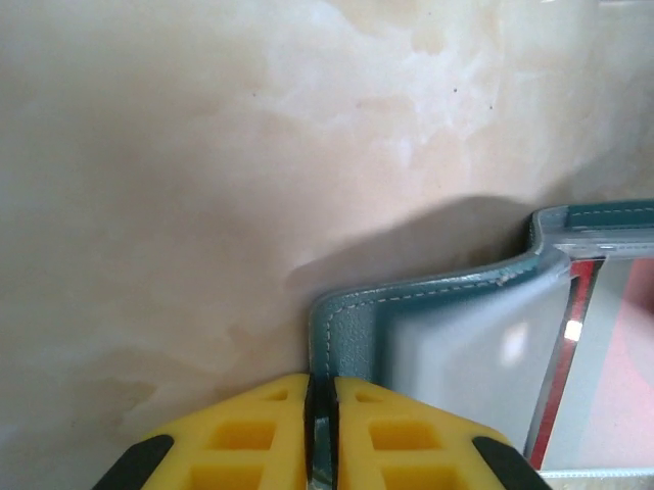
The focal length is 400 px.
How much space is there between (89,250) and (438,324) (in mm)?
71

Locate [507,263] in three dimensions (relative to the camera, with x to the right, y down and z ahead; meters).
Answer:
(0.045, 0.004, 0.097)

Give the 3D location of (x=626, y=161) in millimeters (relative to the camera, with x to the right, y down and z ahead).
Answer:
(113, -32, 147)

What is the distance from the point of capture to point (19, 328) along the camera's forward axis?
0.060 metres

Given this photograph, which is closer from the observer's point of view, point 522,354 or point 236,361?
point 236,361

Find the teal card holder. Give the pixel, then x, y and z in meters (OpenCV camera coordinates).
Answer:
[428, 305], at (0.024, 0.013, 0.091)

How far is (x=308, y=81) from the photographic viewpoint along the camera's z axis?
0.072 meters

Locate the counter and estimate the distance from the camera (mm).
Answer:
[153, 153], 63 mm

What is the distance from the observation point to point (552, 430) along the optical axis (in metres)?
0.136

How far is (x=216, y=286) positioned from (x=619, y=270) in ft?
0.359

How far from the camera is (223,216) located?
0.072 m

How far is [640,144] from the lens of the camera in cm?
14.8

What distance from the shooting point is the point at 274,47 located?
0.068 metres

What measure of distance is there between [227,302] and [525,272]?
70mm

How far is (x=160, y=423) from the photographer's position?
77mm

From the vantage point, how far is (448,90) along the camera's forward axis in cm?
9.1

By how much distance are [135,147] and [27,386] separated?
42mm

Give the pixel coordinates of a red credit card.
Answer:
(618, 393)

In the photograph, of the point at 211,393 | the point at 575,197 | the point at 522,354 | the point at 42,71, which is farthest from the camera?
the point at 575,197

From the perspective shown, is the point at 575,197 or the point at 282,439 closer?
the point at 282,439
